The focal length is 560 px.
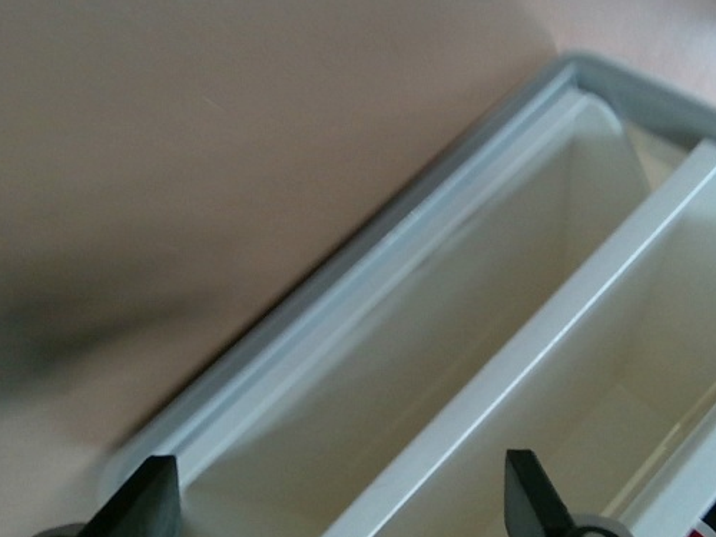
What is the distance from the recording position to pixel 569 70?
9.25 inches

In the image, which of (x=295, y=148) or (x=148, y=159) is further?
(x=295, y=148)

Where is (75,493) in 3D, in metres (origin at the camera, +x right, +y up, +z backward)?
(-0.113, -0.090, -0.227)

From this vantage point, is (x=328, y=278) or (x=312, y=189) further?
(x=328, y=278)

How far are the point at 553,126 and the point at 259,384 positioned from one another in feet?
0.531

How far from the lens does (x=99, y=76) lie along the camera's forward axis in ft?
0.435

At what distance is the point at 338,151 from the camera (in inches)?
7.91

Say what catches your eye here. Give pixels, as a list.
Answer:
- drawer (404, 377)

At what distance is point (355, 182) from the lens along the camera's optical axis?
0.715ft

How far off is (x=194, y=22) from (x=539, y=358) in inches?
5.95

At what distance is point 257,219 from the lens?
7.72 inches

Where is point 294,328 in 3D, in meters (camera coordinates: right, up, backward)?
(-0.025, -0.023, -0.217)

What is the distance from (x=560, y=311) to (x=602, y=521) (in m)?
0.088

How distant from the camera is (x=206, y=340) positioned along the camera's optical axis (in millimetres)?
219

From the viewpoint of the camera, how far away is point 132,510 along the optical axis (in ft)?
0.417

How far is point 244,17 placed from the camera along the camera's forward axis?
146 mm

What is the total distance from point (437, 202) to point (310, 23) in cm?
9.2

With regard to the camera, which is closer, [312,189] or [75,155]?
[75,155]
